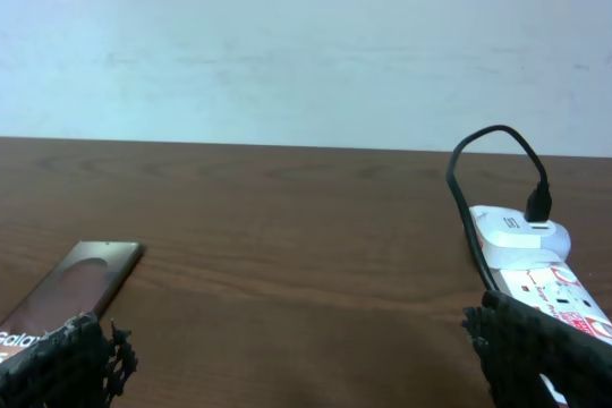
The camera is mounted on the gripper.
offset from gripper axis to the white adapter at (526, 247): 20.1cm right / 8.5cm down.
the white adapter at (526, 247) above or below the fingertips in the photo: Above.
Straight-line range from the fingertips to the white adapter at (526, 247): 28.5cm.
